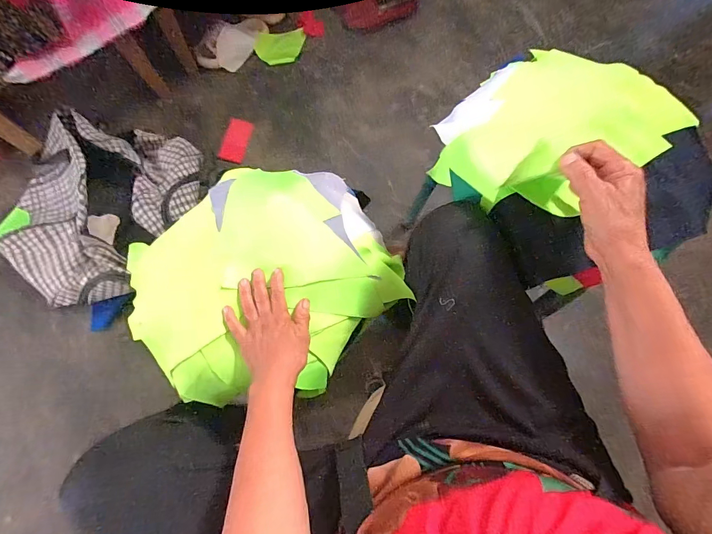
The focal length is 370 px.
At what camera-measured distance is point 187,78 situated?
1028 mm

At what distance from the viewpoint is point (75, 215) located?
34.00 inches

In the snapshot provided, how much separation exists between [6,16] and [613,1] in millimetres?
1566

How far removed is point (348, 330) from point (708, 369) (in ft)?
1.280

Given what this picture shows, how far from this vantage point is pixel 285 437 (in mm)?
400

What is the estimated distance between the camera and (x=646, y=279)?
1.084ft

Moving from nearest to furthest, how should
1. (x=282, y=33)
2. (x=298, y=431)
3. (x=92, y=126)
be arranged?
(x=298, y=431) < (x=92, y=126) < (x=282, y=33)

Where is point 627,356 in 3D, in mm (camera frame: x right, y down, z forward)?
(259, 85, 353)

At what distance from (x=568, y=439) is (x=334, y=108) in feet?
3.110

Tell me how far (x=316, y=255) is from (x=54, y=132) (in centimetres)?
79.5

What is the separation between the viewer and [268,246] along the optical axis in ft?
1.786

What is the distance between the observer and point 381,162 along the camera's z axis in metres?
0.980

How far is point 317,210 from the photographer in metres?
0.563

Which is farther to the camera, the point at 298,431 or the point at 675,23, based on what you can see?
the point at 675,23

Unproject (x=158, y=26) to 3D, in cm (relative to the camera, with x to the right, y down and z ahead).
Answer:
(-49.9, -60.5, 93.2)

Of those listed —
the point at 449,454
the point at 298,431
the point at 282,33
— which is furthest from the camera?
the point at 282,33

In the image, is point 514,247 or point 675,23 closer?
point 514,247

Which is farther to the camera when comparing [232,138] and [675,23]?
[675,23]

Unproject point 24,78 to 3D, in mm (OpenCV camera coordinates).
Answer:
(-688, -392, 766)

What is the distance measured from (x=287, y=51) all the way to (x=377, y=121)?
1.141ft

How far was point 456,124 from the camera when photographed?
0.498 metres

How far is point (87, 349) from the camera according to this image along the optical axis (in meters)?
0.861

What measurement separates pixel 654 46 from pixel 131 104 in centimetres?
163.5
